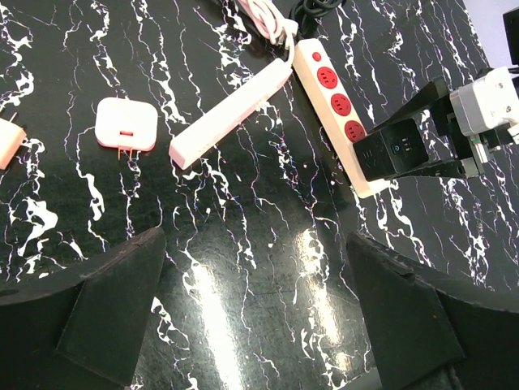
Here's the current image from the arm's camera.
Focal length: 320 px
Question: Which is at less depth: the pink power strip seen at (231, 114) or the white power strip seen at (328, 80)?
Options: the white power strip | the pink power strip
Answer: the pink power strip

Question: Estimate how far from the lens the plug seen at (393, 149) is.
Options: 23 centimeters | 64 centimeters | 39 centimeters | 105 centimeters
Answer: 39 centimeters

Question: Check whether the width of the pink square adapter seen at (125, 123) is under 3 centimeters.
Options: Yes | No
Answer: No

